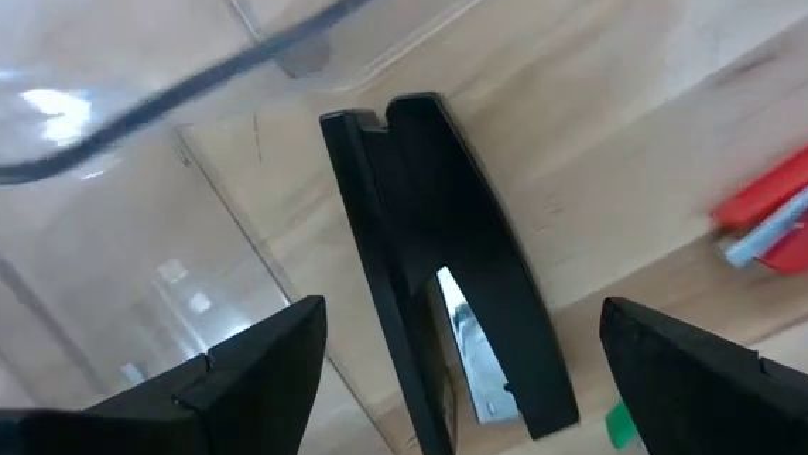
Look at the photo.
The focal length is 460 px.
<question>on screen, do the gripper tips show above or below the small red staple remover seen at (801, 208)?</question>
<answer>In the photo, the gripper tips are below the small red staple remover seen at (801, 208).</answer>
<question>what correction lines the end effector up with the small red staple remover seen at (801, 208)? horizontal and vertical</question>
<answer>The move is 10 cm right and 2 cm up.</answer>
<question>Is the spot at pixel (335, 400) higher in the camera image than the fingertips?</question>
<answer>No.</answer>
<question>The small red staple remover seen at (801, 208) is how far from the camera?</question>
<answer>About 13 cm from the camera.</answer>
